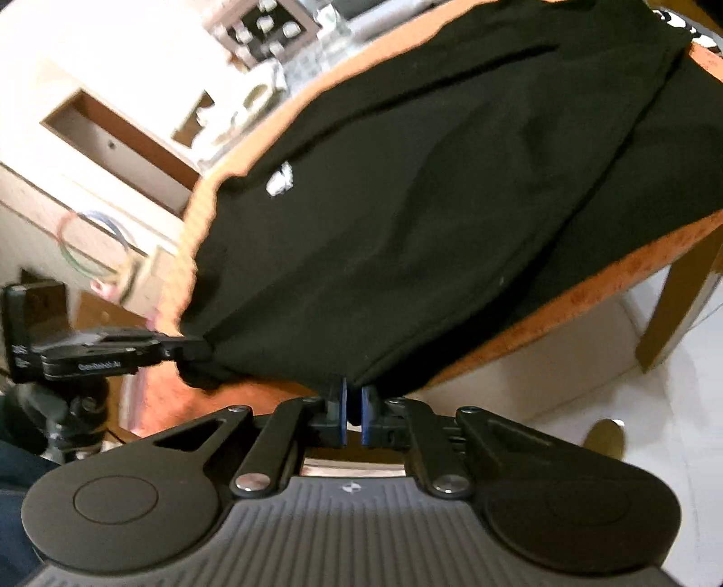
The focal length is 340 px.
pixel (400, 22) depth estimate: 46.8 cm.
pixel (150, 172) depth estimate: 317.4 cm.
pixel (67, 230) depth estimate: 232.1 cm.
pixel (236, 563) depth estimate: 3.6 cm.
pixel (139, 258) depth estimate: 281.0 cm.
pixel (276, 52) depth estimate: 85.5 cm.
